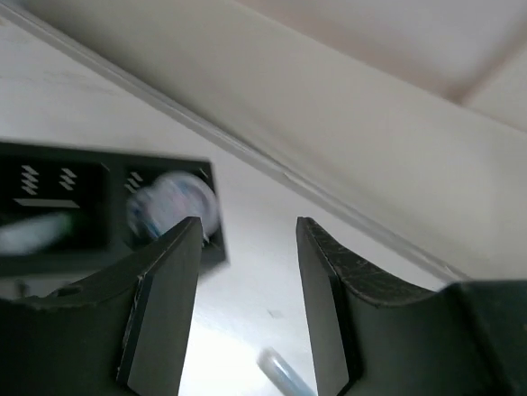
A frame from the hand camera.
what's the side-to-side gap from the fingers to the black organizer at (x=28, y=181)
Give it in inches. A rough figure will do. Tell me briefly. From here, 7 inches to the left.
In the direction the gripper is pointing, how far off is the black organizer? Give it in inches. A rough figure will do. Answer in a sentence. That'd be 4 inches.
